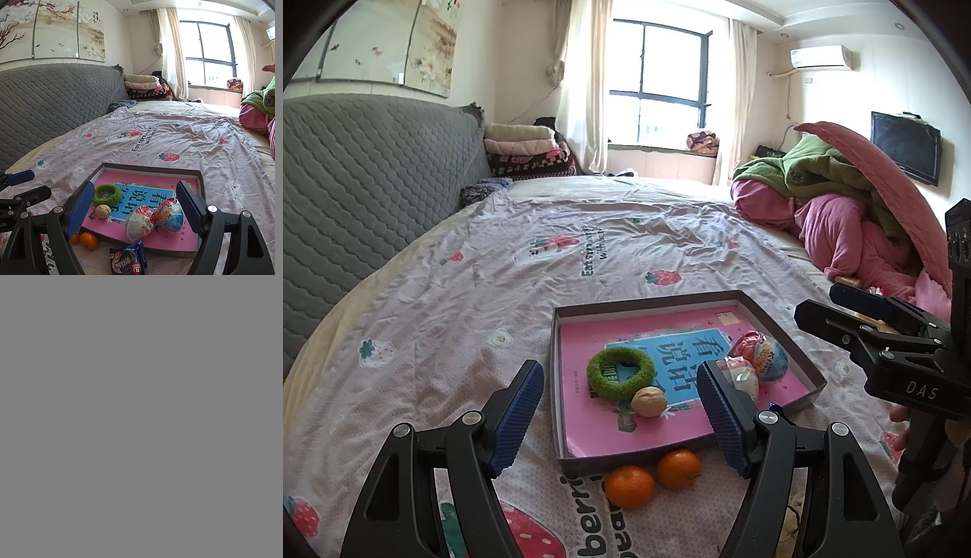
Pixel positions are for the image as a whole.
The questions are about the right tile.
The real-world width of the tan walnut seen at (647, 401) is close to 3 cm.
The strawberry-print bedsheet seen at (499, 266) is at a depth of 49 cm.
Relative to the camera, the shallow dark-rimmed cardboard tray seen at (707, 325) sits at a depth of 38 cm.
